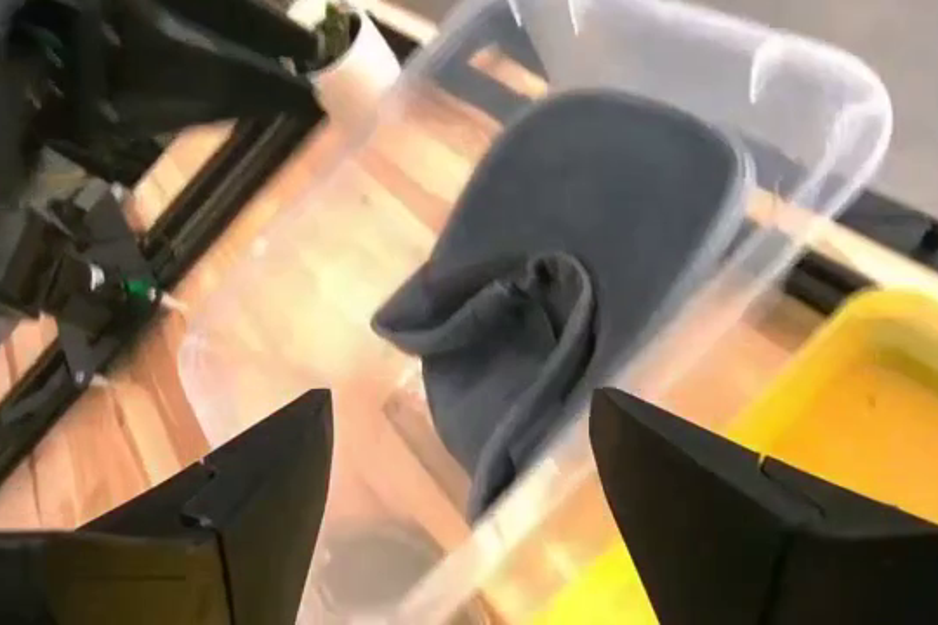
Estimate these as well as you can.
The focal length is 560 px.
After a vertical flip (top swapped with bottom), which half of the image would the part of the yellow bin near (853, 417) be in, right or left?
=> right
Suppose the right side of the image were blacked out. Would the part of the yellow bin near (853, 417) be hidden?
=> yes
